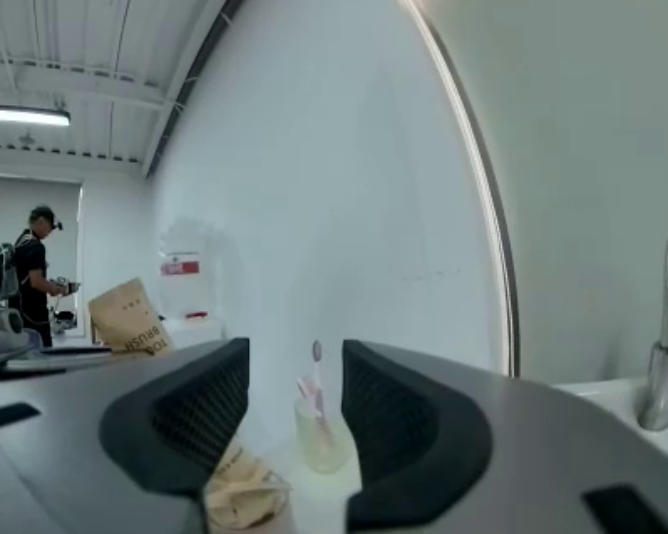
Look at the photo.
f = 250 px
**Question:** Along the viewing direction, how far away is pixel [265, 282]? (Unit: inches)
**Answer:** 35.3 inches

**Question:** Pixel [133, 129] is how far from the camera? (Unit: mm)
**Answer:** 2229 millimetres

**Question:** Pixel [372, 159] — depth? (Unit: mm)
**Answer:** 551 millimetres

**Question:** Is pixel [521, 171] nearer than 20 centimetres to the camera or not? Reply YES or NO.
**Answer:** NO

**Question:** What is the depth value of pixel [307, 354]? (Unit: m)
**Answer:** 0.750 metres

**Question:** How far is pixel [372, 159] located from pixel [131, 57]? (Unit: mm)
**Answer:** 2429 millimetres

